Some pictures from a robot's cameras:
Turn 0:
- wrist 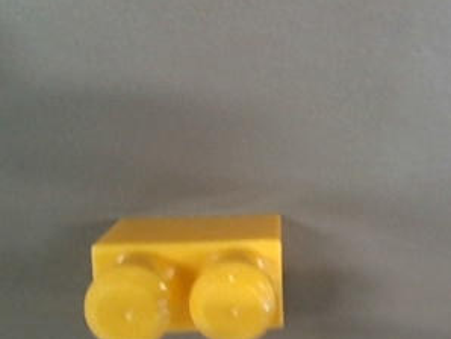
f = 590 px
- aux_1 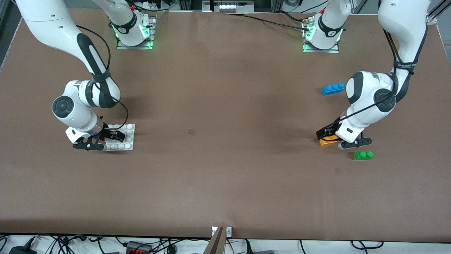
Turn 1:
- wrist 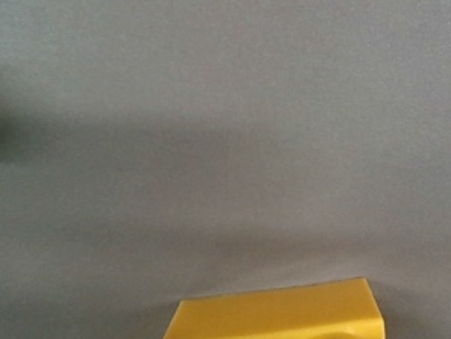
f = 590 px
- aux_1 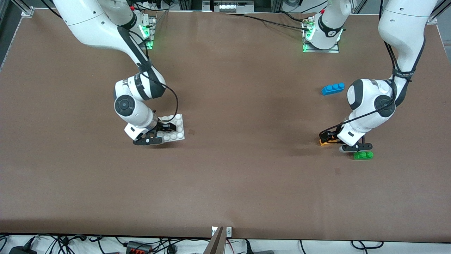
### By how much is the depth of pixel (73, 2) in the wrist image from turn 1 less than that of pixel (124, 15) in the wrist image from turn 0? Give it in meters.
0.033

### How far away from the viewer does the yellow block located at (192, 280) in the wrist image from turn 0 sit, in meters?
0.200

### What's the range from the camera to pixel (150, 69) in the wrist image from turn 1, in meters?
0.192

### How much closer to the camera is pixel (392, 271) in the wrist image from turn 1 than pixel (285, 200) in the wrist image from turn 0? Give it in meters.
0.038

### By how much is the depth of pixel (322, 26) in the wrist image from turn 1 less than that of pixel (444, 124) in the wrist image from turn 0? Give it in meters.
0.036

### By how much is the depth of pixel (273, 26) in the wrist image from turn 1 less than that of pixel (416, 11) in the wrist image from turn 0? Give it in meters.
0.029

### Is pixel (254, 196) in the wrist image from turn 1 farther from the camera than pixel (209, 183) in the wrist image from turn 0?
No

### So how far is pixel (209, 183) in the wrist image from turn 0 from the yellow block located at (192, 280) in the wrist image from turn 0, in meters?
0.045

